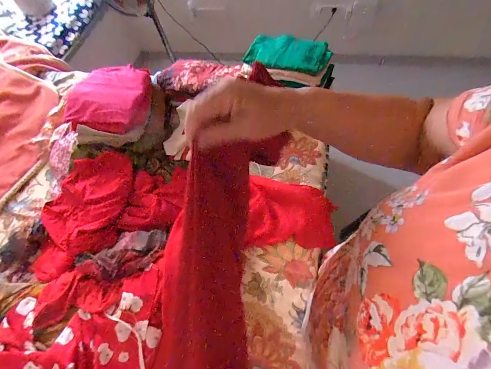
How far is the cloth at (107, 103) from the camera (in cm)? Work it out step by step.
Endpoints: (66, 99), (150, 99)
Real span ≈ 27.9 cm
Span in pixels = 150 − 66 = 84 px
Focal length ≈ 260 px
Distance = focal length × real span / span in pixels = 260 × 27.9 / 84 = 86.4 cm
